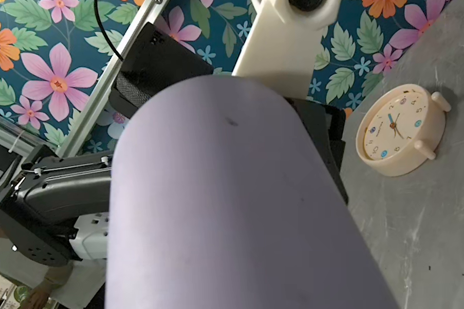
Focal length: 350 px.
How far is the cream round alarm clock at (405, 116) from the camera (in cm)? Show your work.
Real size ≈ 13.2 cm
Edges: (386, 175), (416, 84)
Size in the image = √((416 - 386)² + (175 - 84)²) = 96 px
Distance from the camera = focal length · real size / size in the image = 350 · 13.2 / 96 = 48.1 cm
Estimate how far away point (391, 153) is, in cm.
47.2
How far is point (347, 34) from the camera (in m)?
0.668
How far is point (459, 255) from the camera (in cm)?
35.8
